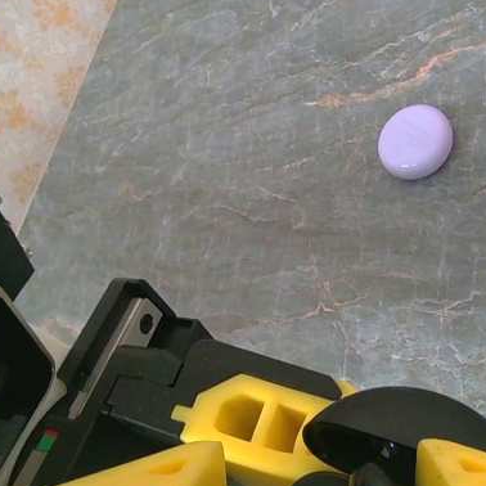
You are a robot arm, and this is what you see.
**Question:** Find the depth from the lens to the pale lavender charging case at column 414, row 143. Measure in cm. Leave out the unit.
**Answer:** 31.9

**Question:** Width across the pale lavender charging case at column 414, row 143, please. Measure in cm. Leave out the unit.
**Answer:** 4.8

